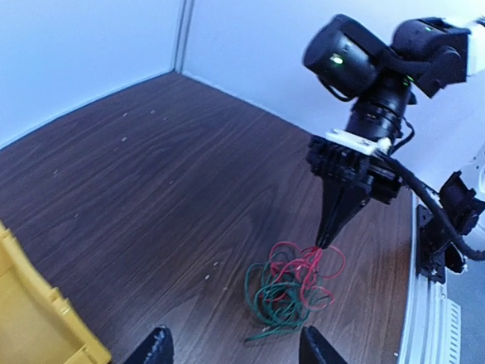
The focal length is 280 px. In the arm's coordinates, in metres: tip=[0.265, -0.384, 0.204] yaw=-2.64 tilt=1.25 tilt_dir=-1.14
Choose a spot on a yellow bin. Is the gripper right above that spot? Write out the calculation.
Yellow bin: at (24, 337)
Going straight down, the gripper lands: below the picture
Gap right in the picture ≈ -0.183 m
Gap up in the picture ≈ 0.017 m
Picture right, in the arm's axes = (cos(yaw), sin(yaw)) = (cos(-2.64), sin(-2.64)) = (-0.877, -0.481)
Picture up, in the arm's axes = (-sin(yaw), cos(yaw)) = (0.481, -0.877)
Move = gap right × picture right + gap up × picture up = -0.183 × (-0.877, -0.481) + 0.017 × (0.481, -0.877) = (0.169, 0.073) m
Goal = tip + move = (0.265, -0.384) + (0.169, 0.073) = (0.434, -0.311) m
Length of the move = √(0.169² + 0.073²) = 0.184 m
Lined up (within 0.02 m)? 0.184 ≥ 0.02, so no
